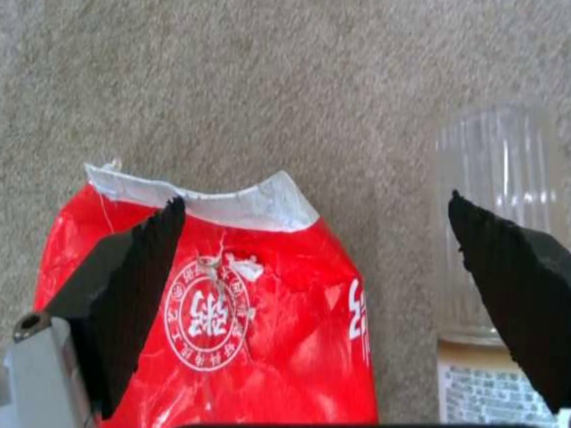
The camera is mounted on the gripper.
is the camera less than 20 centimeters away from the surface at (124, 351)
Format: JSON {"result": true}
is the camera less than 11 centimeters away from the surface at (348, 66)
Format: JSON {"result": false}
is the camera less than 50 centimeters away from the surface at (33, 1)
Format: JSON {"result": true}
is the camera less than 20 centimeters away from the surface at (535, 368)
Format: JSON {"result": true}
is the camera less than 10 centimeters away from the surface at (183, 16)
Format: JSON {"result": false}
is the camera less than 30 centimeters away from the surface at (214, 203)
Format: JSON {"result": true}
